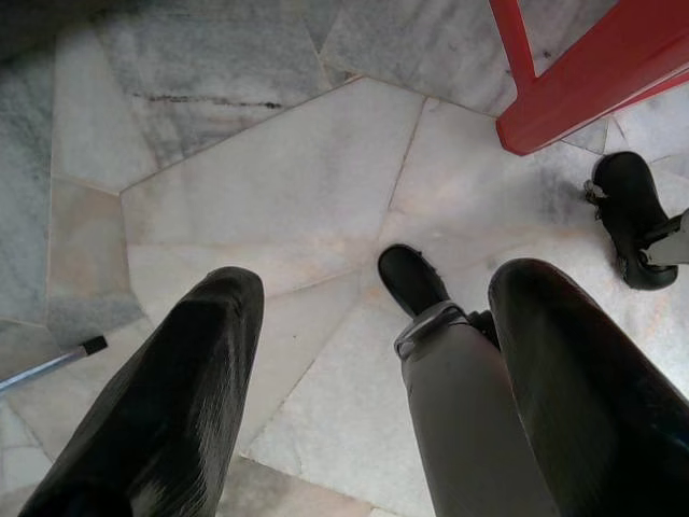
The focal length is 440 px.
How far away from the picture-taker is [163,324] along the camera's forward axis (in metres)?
0.072

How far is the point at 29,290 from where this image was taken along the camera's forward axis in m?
0.725

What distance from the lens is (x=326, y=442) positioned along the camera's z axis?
2.336 ft

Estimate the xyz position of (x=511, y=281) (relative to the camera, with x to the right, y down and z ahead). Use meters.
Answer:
(0.034, 0.005, 0.094)

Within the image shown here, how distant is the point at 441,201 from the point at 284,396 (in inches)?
15.51

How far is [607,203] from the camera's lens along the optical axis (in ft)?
1.987

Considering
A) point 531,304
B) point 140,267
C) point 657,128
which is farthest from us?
point 140,267

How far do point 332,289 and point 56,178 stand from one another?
0.475 metres

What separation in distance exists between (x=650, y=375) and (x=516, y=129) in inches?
21.98

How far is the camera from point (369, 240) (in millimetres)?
654

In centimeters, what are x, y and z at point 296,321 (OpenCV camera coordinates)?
(-8.5, 9.7, 68.4)

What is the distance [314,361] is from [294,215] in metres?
0.230

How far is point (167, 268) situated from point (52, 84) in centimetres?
33.2

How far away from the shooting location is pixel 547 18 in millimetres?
590

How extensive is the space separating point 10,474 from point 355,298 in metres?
0.716

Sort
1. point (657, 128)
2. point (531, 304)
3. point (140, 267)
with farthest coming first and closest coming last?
point (140, 267) → point (657, 128) → point (531, 304)

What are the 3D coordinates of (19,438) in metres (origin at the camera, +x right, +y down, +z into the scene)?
(-0.590, 0.319, 0.775)

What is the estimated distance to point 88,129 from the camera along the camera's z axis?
673 millimetres

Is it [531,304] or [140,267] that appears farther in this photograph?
[140,267]

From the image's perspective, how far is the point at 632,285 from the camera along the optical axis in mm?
616

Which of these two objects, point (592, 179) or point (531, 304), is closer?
point (531, 304)

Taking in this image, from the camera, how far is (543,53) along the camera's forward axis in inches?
23.49

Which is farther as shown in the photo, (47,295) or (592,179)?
(47,295)
